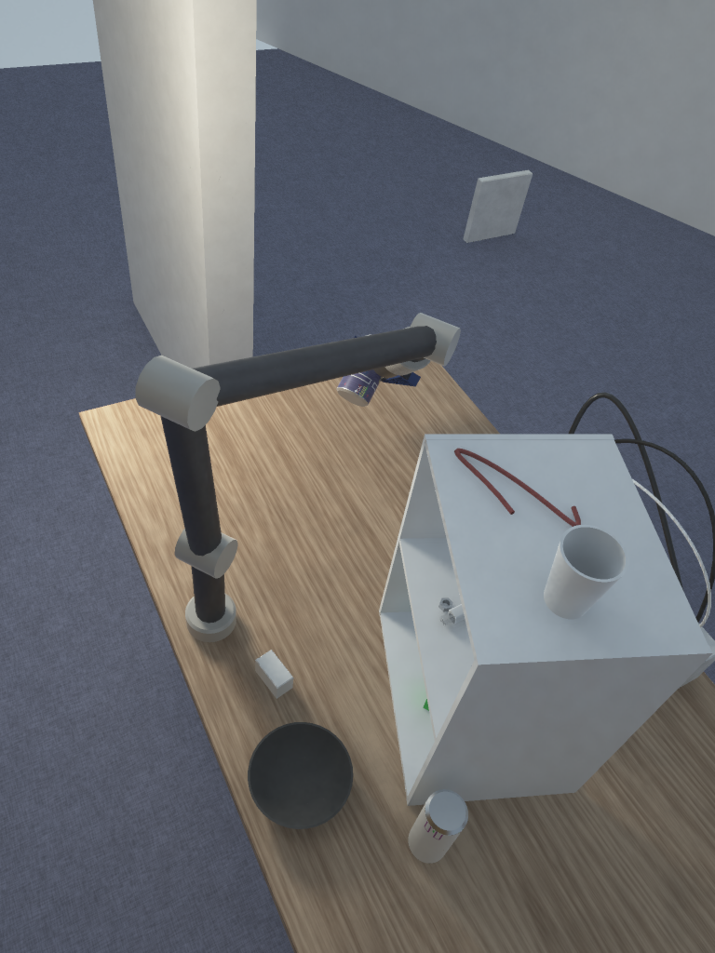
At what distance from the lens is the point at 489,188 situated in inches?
132.04

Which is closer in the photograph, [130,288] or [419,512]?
[419,512]

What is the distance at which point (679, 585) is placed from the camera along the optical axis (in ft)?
2.637

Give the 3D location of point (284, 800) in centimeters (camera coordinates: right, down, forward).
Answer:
(-9.9, 44.0, 100.7)

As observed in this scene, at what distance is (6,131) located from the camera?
12.278ft

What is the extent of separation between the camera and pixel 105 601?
207.2 cm

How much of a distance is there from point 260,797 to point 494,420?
6.473 feet

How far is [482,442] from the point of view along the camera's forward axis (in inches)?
36.02

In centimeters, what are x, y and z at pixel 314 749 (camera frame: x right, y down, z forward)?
(-6.1, 38.6, 105.0)

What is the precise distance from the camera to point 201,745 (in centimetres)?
184.1

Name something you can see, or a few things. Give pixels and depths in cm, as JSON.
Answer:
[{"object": "can", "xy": [438, 825], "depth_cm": 88.4}, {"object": "plug", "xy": [452, 615], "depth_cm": 97.1}]

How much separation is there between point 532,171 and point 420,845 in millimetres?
3938

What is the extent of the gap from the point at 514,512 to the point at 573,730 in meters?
0.270

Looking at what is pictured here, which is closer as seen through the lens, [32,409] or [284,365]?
[284,365]

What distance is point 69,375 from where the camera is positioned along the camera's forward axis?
2.646m

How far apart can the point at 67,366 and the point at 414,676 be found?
2031 mm

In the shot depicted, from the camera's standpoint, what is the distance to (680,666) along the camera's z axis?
0.768m

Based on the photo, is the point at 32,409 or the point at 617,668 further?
the point at 32,409
